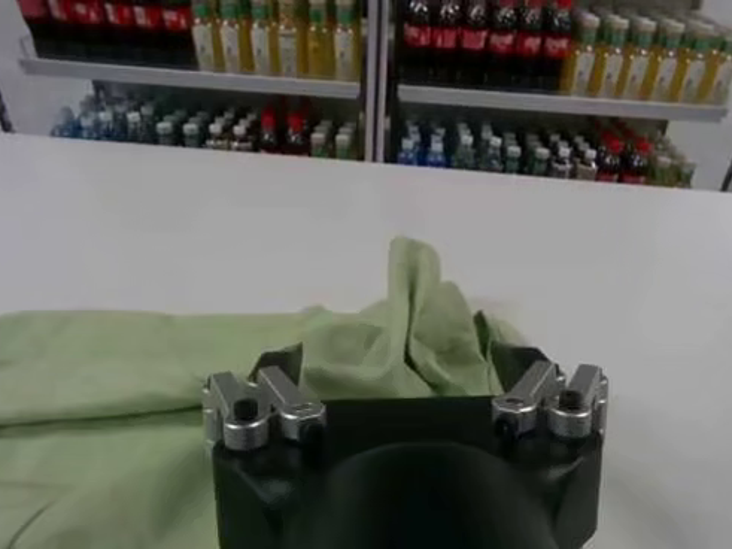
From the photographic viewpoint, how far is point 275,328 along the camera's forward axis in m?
0.306

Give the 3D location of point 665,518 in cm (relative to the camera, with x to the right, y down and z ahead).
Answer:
(13.7, 11.2, 21.0)

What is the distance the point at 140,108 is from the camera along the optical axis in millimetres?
1448

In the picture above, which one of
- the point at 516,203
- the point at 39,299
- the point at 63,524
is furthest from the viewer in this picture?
the point at 516,203

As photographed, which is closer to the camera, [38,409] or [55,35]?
[38,409]

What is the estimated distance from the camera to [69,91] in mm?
1543

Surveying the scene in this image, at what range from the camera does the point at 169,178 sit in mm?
507

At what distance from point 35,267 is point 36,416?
0.155 meters

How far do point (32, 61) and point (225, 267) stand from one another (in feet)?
4.266

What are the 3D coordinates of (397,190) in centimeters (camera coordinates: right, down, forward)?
(3.3, -8.7, 50.6)

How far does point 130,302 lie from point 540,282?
0.293m

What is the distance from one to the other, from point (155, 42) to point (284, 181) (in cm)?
103.2

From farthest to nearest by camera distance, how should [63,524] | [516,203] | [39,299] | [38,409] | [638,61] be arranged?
[638,61], [516,203], [39,299], [38,409], [63,524]

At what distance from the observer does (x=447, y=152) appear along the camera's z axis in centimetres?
138.4

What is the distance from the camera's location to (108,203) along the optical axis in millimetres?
456

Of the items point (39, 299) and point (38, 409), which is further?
point (39, 299)

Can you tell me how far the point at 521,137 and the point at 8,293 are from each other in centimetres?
137.9

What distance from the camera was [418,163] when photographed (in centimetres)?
137.0

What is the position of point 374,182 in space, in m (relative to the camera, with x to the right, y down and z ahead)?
(0.011, -0.097, 0.518)

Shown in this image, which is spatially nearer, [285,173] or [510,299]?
[510,299]

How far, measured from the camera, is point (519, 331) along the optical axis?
320 millimetres

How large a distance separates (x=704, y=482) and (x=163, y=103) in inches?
63.91

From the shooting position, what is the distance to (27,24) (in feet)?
4.274
